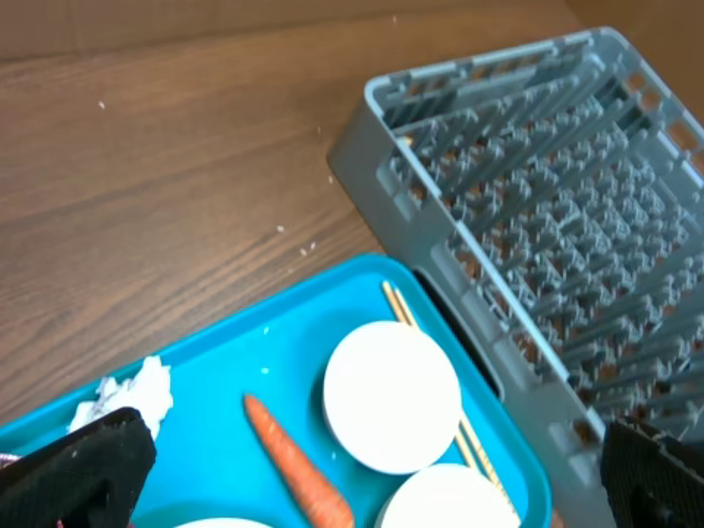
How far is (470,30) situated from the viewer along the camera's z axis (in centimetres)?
74.1

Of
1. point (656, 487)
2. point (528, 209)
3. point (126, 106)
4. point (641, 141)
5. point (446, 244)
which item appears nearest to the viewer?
point (656, 487)

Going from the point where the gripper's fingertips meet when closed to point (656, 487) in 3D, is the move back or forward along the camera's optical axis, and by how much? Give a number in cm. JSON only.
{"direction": "back", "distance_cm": 2.0}

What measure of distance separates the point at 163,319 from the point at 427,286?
0.243 metres

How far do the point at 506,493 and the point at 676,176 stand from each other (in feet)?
1.788

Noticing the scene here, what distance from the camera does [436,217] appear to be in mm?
433

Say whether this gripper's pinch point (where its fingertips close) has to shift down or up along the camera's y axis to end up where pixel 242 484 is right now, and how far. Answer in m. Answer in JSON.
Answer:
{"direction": "down", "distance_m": 0.133}

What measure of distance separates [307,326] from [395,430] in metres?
0.121

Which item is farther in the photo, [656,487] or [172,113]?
[172,113]

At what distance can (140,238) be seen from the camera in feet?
1.406

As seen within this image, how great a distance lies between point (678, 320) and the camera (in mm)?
569

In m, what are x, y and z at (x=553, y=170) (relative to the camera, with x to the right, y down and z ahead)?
(0.273, -0.126, 0.631)

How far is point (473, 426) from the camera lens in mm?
445

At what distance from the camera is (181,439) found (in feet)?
1.197

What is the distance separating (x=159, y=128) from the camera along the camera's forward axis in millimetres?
484

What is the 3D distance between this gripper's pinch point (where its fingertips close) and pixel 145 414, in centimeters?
29.0

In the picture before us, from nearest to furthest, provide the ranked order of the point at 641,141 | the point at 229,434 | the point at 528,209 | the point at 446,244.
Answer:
the point at 229,434 < the point at 446,244 < the point at 528,209 < the point at 641,141

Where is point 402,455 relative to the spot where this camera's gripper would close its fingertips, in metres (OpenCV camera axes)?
(0.036, 0.117, 0.279)

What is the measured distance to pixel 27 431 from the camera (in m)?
0.332

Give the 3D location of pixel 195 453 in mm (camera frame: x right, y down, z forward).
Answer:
(-117, 143, 363)

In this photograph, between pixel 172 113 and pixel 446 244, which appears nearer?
pixel 446 244

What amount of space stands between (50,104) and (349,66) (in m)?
0.336

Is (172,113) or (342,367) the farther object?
(172,113)

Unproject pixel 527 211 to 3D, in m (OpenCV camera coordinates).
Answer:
(0.218, -0.065, 0.581)

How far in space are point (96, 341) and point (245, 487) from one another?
16.3cm

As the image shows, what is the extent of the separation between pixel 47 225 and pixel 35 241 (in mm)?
17

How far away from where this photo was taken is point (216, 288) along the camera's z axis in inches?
16.93
